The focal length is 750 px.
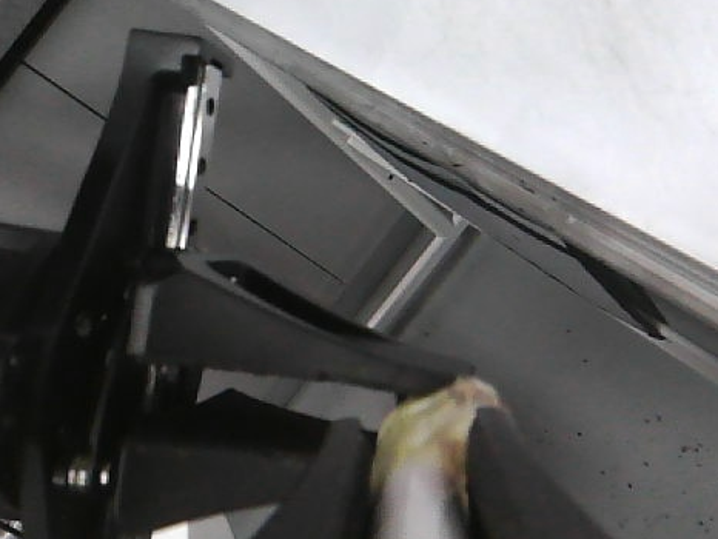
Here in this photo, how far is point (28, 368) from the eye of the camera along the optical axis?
17.1 cm

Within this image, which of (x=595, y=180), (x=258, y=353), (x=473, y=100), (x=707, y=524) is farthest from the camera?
(x=707, y=524)

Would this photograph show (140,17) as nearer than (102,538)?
No

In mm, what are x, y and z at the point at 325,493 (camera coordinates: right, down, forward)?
(-4, 26, 88)

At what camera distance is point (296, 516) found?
8.4 centimetres

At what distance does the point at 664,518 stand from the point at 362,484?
105.6 centimetres

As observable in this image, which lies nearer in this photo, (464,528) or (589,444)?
(464,528)

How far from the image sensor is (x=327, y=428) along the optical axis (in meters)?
0.198

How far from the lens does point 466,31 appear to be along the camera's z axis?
31.4 cm

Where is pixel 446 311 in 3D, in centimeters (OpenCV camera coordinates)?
(16.0, 7.8, 137.7)

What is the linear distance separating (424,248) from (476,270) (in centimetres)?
10.6

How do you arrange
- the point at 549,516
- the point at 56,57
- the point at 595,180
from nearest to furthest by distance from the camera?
the point at 549,516
the point at 595,180
the point at 56,57

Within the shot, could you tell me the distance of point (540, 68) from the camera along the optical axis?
283 millimetres

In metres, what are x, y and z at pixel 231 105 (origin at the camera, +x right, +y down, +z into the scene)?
(-0.177, -0.230, 1.075)

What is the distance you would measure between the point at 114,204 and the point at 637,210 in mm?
179

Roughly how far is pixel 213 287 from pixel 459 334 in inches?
46.44

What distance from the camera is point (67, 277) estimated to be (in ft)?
0.555

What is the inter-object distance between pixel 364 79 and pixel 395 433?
31.8 cm

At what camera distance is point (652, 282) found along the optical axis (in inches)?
10.38

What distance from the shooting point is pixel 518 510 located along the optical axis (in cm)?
8.2

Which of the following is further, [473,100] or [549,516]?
[473,100]

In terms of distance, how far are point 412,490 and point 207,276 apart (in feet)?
0.340

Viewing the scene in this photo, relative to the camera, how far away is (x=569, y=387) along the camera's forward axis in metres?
1.176
